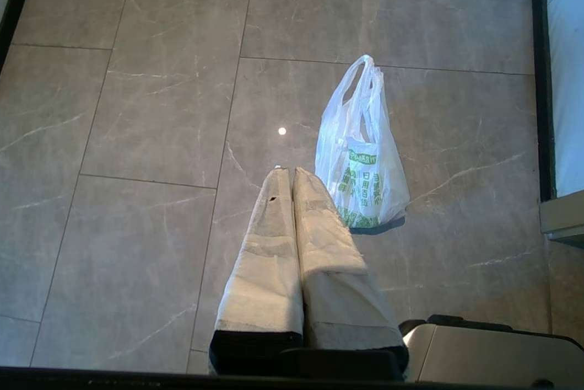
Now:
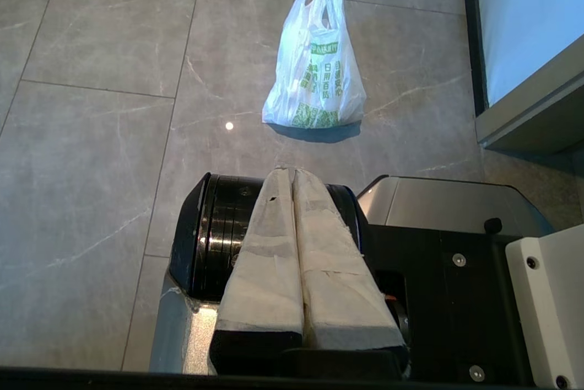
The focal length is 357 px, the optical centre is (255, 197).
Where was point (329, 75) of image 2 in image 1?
[368, 184]
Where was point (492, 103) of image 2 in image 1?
[560, 194]
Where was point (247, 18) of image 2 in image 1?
[287, 95]
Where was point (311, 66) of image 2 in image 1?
[349, 170]
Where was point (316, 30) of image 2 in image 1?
[353, 141]
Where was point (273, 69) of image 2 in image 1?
[313, 154]
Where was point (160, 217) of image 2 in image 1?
[204, 311]
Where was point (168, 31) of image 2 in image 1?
[210, 116]
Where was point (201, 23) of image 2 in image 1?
[242, 106]
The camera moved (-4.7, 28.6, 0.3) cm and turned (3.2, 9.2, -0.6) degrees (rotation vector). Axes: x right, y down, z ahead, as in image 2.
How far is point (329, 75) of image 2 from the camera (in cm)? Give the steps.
Same point in image 1: (368, 184)
Lens distortion: small
Corrected for the turn = (368, 184) rotated by (-3.2, -9.2, 0.6) degrees = (307, 205)
Disparity in y = 205 − 75 = 130 px
Pixels from centre = 205 − 197 = 8 px
Depth = (focal length × move down − pixels from centre × move ahead) ÷ disparity = (357 × 28.6 − 8 × 0.3) ÷ 130 = (10210.2 − 2.4) ÷ 130 = 10207.8 ÷ 130 = 78.5 cm
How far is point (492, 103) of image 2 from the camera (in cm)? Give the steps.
Same point in image 1: (560, 194)
Lens distortion: small
Corrected for the turn = (560, 194) rotated by (-3.2, -9.2, 0.6) degrees = (472, 216)
Disparity in y = 216 − 103 = 113 px
Pixels from centre = 216 − 197 = 19 px
Depth = (focal length × move down − pixels from centre × move ahead) ÷ disparity = (357 × 28.6 − 19 × 0.3) ÷ 113 = (10210.2 − 5.7) ÷ 113 = 10204.5 ÷ 113 = 90.3 cm
